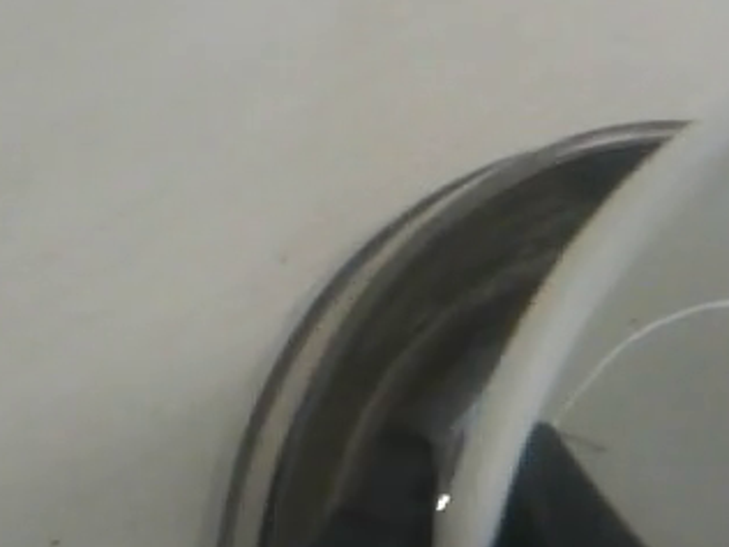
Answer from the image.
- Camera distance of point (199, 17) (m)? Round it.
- roughly 0.24 m
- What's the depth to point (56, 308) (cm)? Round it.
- roughly 22 cm
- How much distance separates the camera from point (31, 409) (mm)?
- roughly 219 mm
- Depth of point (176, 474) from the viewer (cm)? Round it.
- roughly 22 cm
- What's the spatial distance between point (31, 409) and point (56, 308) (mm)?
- roughly 19 mm
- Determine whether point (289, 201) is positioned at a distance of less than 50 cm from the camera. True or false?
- true
